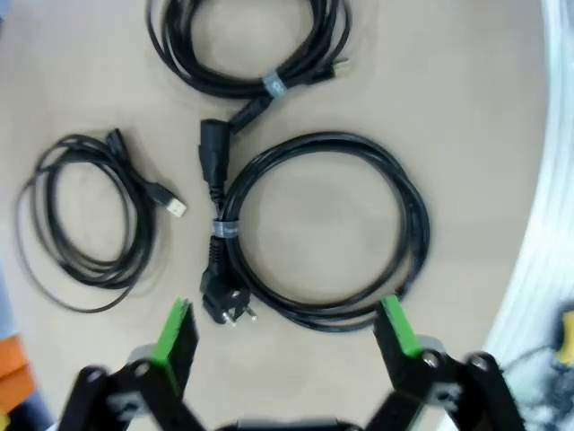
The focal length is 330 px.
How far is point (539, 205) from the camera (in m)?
0.346
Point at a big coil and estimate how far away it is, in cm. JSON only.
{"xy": [417, 225], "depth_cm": 22.7}
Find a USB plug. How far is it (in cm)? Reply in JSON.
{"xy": [172, 203], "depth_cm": 25.3}
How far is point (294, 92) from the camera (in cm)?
22.3
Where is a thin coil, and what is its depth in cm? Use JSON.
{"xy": [135, 238], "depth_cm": 25.8}
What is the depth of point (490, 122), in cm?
20.7
